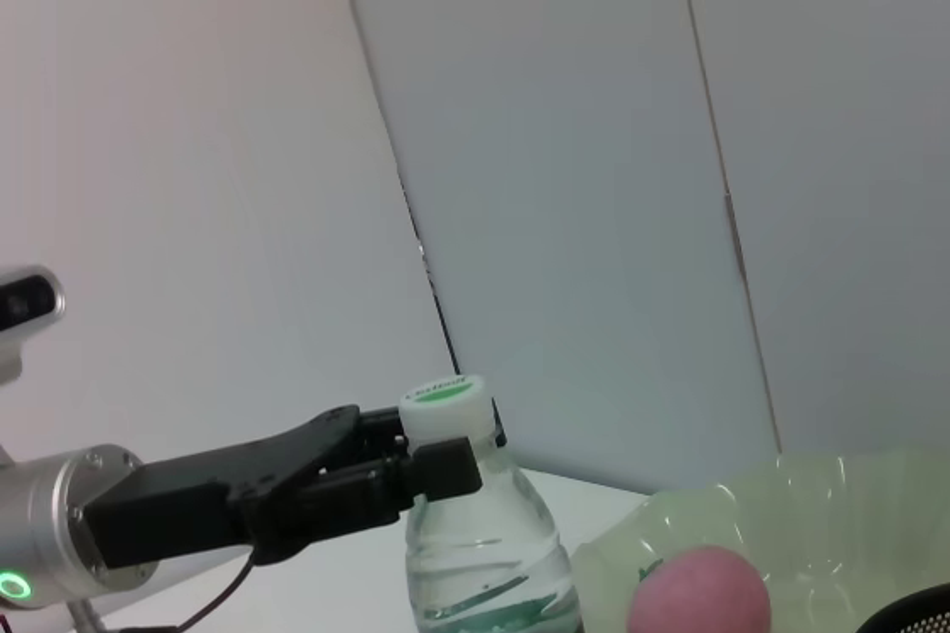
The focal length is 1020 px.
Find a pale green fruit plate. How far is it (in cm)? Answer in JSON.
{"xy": [850, 533], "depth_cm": 53.6}
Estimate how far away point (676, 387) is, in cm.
67.0
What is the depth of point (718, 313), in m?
0.61
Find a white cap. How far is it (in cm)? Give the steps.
Location: (447, 408)
Opposite edges: (403, 421), (491, 403)
Size in pixels = sqrt((491 - 403)^2 + (421 - 403)^2) = 90 px
Real size: about 3.2 cm
Depth = focal length * real size / size in pixels = 1020 * 3.2 / 90 = 36.3 cm
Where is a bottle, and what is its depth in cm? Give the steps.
Location: (496, 606)
Opposite edges: (417, 620), (572, 586)
Size in pixels = sqrt((572 - 417)^2 + (620 - 586)^2) = 159 px
Real size: about 5.8 cm
Depth = focal length * real size / size in pixels = 1020 * 5.8 / 159 = 37.2 cm
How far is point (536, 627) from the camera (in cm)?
36.6
